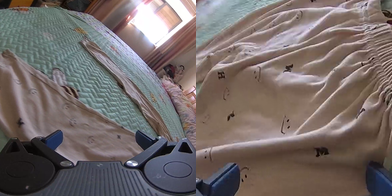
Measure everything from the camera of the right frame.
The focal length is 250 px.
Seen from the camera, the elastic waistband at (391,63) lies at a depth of 16.8 centimetres.
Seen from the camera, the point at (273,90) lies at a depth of 23.8 centimetres.
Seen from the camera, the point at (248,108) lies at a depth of 25.3 centimetres.
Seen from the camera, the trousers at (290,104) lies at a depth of 21.0 centimetres.
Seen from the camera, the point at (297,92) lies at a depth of 21.2 centimetres.
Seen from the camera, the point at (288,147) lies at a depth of 15.7 centimetres.
